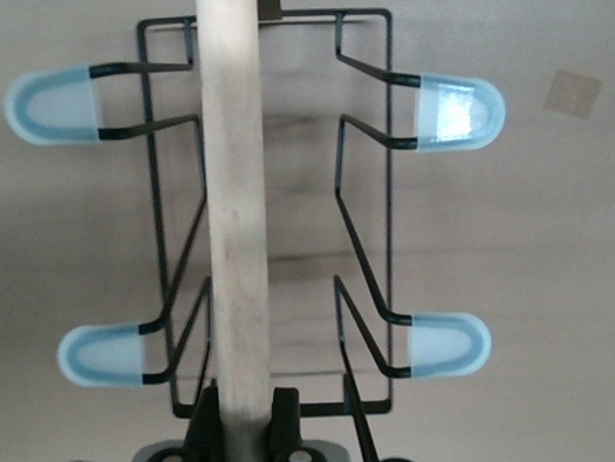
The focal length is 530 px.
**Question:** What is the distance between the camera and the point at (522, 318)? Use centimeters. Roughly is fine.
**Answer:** Its depth is about 38 centimeters.

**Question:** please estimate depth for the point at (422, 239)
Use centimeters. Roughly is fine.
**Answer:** Somewhere near 35 centimeters.

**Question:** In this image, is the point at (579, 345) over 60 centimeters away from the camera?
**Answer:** no

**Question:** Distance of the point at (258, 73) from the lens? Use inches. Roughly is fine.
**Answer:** Roughly 5 inches.

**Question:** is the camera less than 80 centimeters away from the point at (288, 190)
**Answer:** yes

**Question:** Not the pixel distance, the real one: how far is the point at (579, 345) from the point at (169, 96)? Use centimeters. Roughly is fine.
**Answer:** Close to 33 centimeters.

